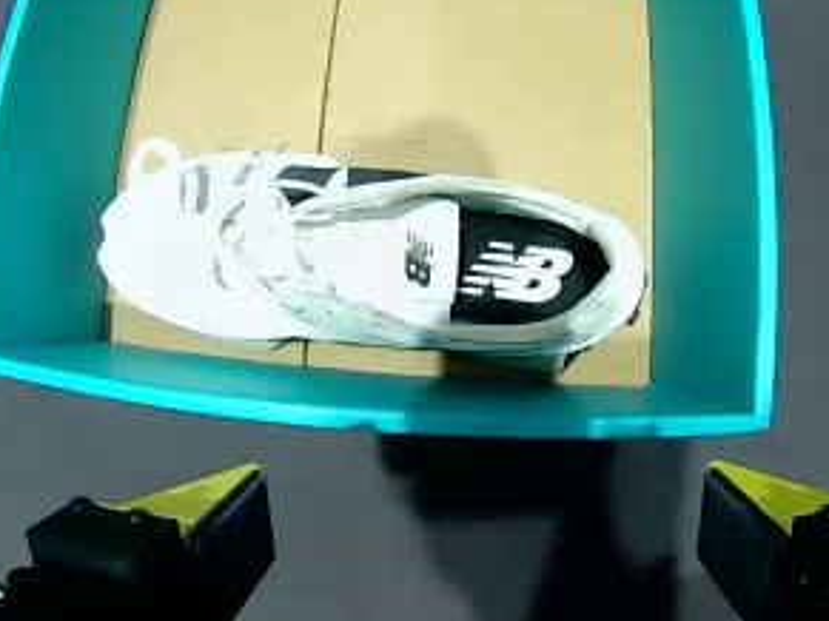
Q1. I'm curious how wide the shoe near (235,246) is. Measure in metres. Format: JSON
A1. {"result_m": 0.078}

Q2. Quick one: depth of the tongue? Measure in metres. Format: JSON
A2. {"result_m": 0.262}

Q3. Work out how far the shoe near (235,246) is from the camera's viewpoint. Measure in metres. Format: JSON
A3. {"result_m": 0.275}

